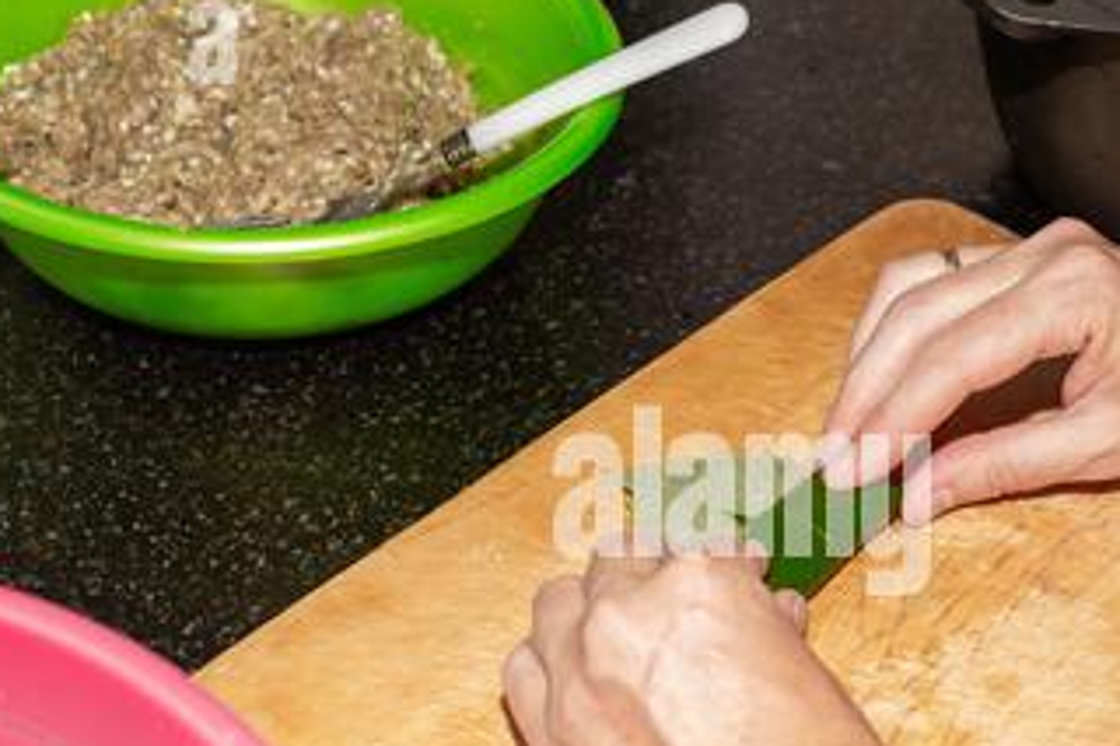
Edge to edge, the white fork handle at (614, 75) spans 1.1 cm.
